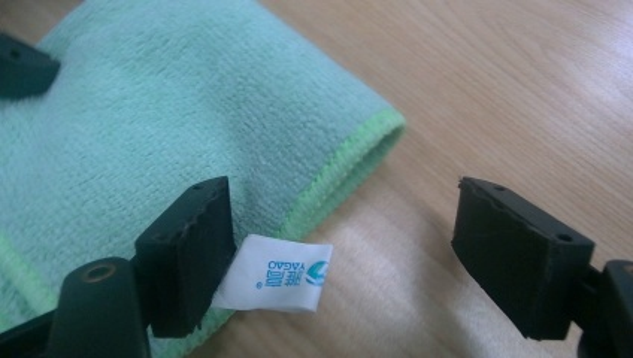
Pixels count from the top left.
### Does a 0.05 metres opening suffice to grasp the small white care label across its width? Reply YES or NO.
YES

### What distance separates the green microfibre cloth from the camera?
Depth: 0.10 metres.

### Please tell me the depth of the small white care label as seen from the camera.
The camera is 0.08 metres from the small white care label.

